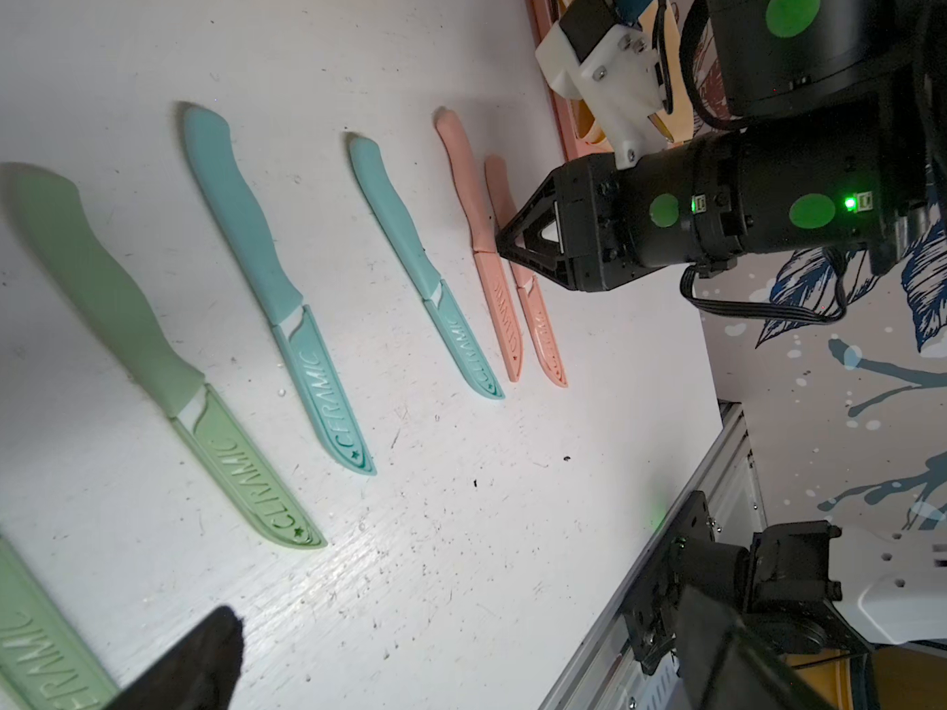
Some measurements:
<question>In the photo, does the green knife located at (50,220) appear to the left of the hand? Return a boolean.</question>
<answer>true</answer>
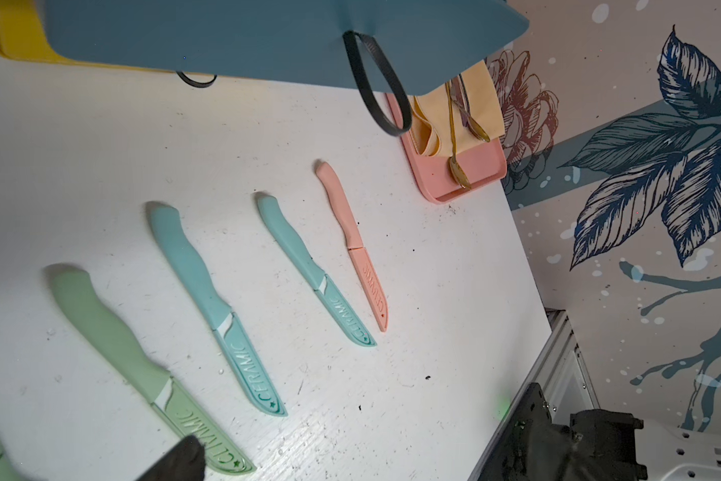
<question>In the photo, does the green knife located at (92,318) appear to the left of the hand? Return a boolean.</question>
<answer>true</answer>
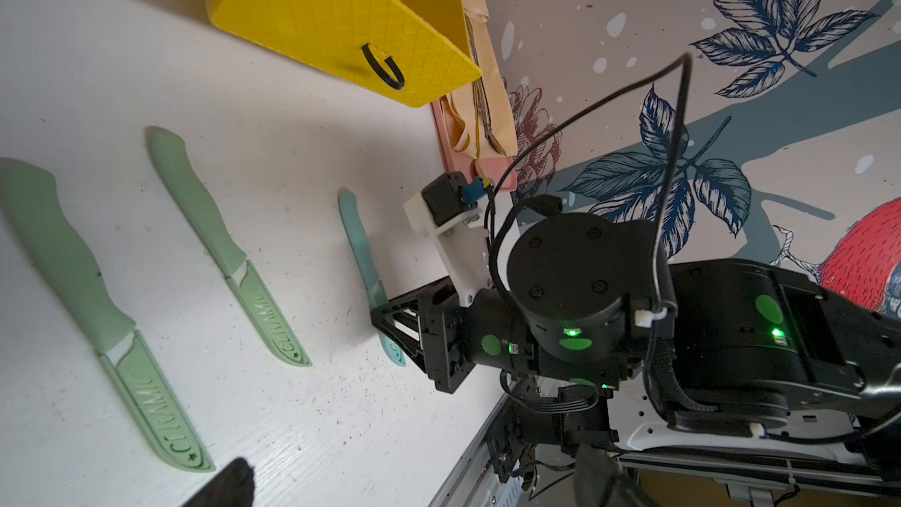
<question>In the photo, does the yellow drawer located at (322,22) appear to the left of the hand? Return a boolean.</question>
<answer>true</answer>
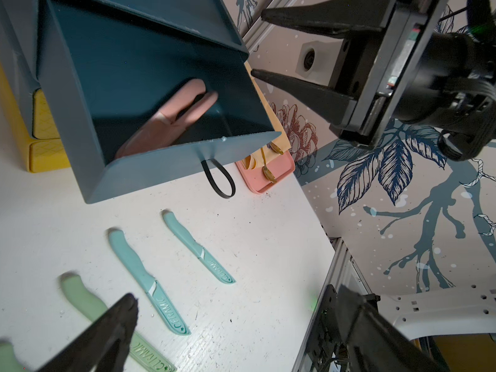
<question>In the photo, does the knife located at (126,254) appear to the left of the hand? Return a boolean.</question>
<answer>true</answer>
